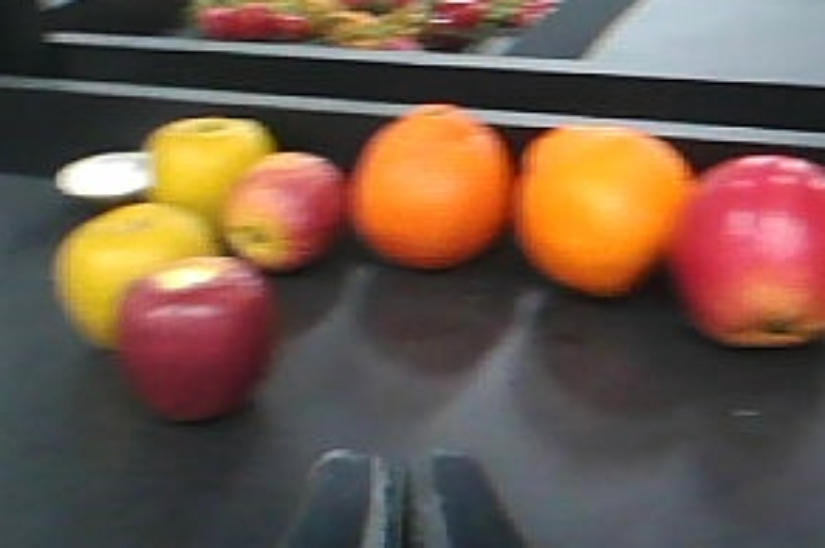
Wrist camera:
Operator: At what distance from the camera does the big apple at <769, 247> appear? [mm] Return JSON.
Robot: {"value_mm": 675}
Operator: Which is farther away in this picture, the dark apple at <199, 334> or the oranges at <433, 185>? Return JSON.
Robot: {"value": "oranges"}
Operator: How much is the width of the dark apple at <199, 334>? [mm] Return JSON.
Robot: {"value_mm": 76}
